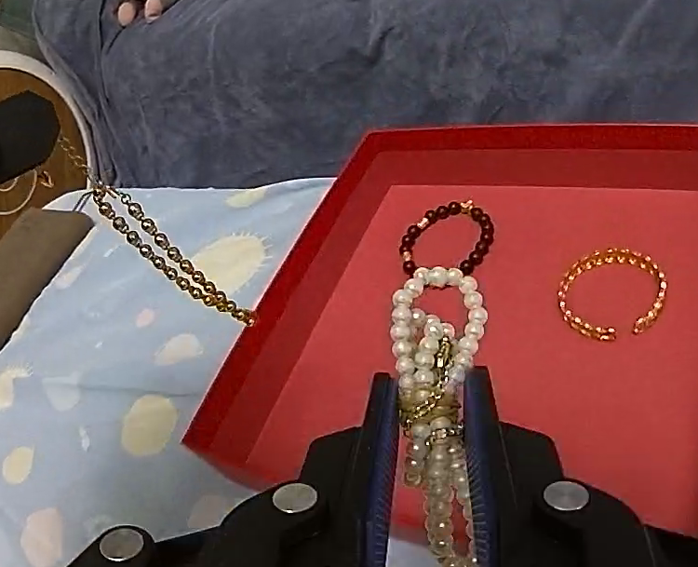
- So which is further, the surface at (575, 560) or the surface at (278, 383)?
- The surface at (278, 383).
- Estimate the true distance between the surface at (575, 560) and the surface at (306, 67). Round it. Write numbers in words.
- Eighty-nine centimetres.
- Quick one: depth of the surface at (98, 173)? Round it. Write numbers in words.
- One hundred twenty-five centimetres.
- How far is the surface at (36, 386) from where the picture was taken? Round it. Write numbers in words.
- Forty-one centimetres.
- Looking at this photo, what's the depth of the surface at (658, 29)? Round it. Write numbers in words.
- Fifty-seven centimetres.
- Ranking the surface at (306, 67) and the surface at (126, 145) by distance from the camera, which comes out farther?
- The surface at (126, 145).
